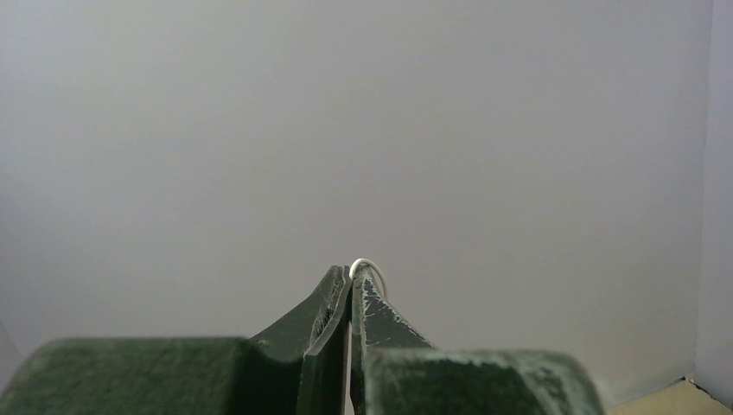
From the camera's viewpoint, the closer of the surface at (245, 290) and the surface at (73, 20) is the surface at (73, 20).
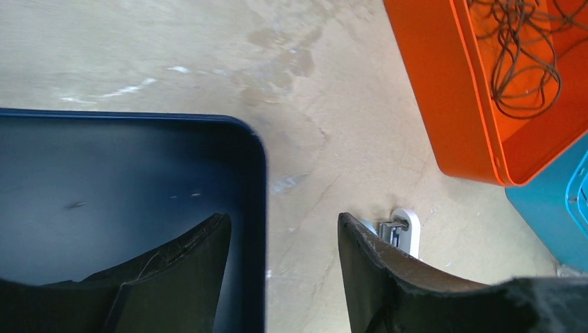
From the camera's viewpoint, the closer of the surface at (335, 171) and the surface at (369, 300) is the surface at (369, 300).
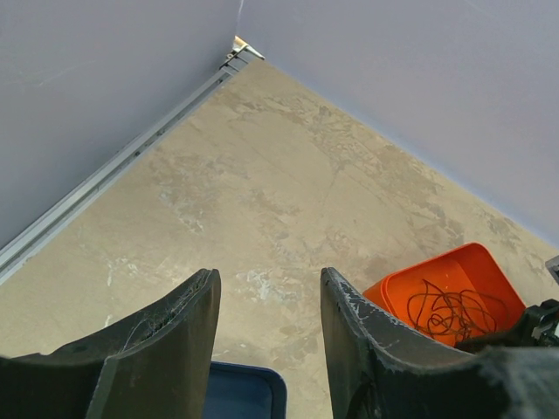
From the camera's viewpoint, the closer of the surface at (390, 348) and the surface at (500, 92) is the surface at (390, 348).
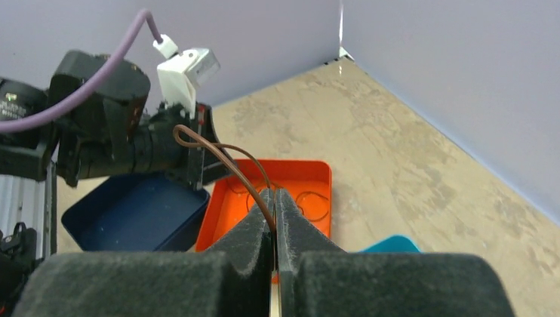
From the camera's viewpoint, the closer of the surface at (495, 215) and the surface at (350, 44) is the surface at (495, 215).
